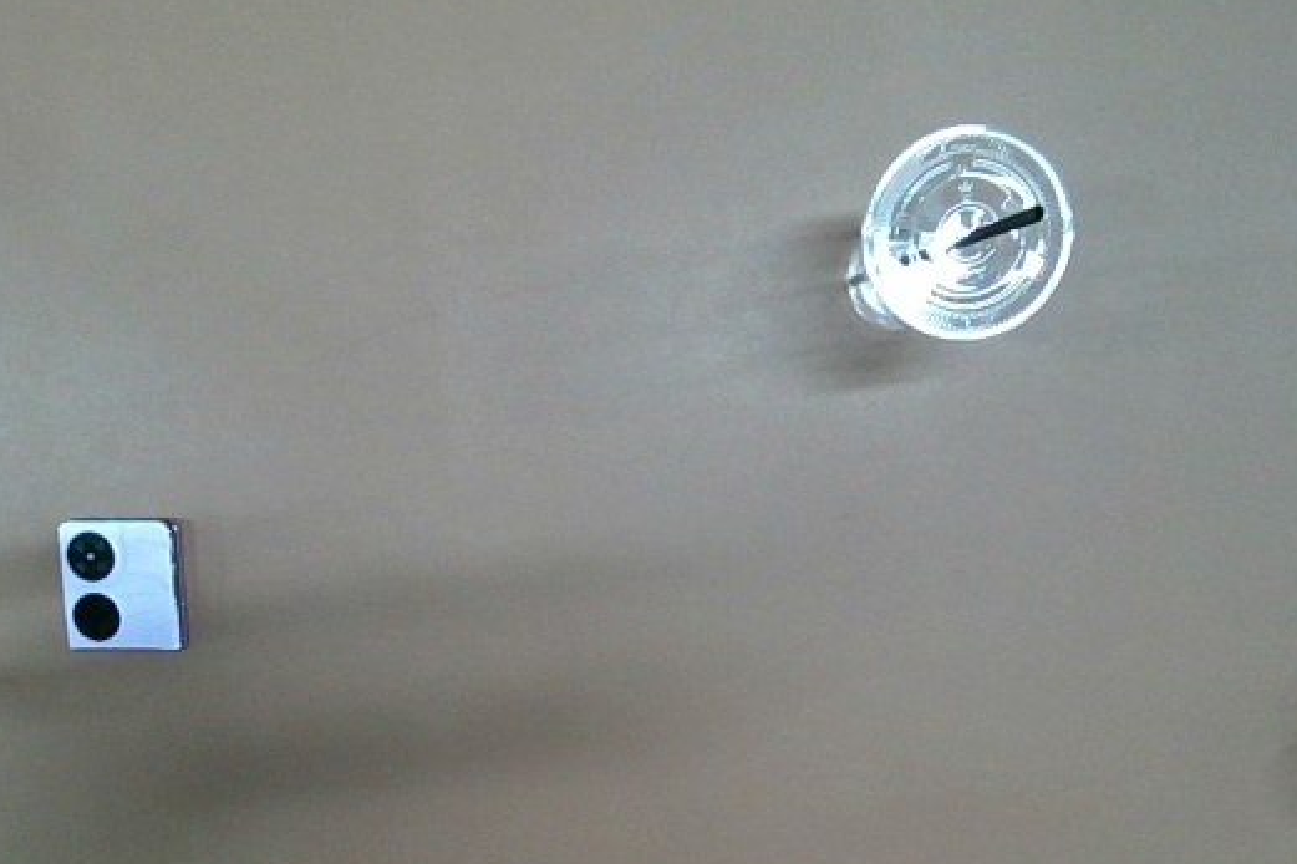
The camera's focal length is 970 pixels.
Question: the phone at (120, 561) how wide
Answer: It measures about 8.0 centimetres.

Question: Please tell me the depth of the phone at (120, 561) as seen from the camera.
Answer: Its depth is about 61.7 centimetres.

